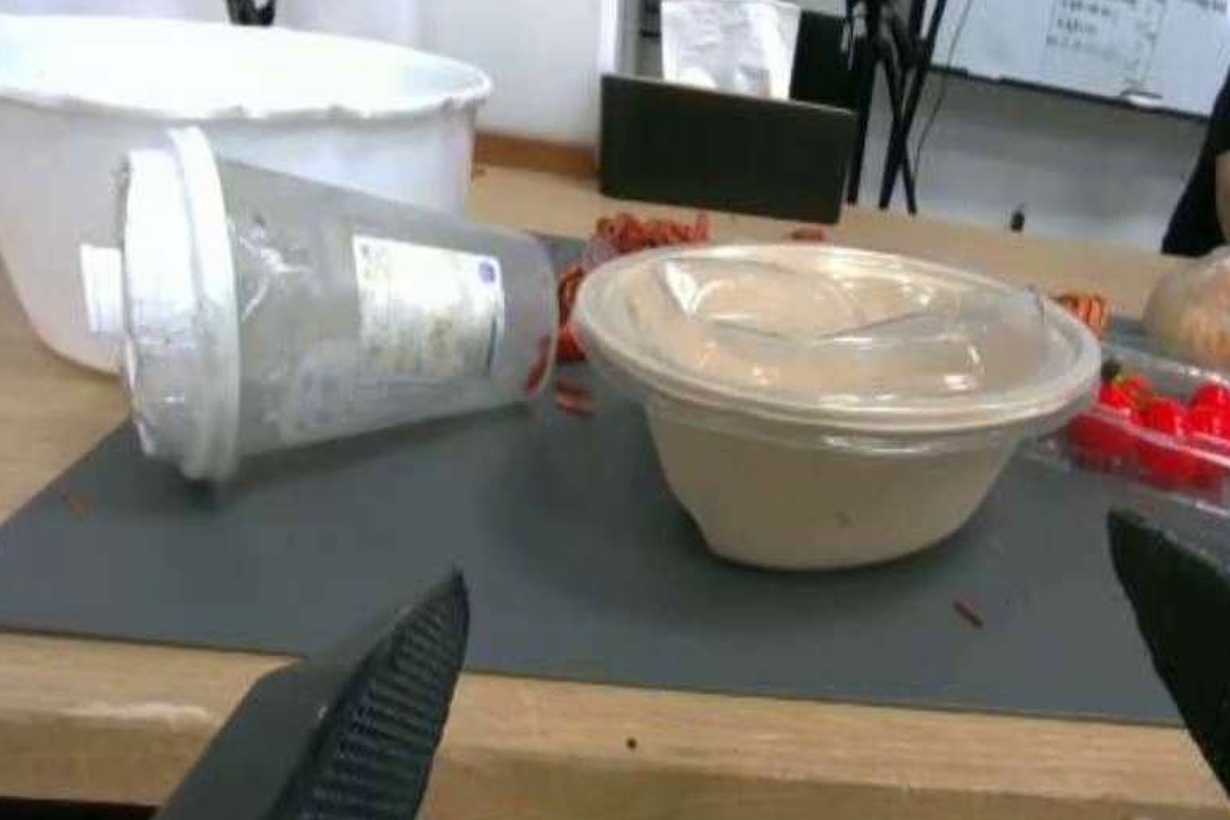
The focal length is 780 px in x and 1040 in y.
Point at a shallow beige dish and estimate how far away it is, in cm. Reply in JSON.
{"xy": [839, 424], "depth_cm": 22.2}
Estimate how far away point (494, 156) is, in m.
0.74
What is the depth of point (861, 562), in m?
0.29
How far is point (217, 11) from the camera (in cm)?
72.0
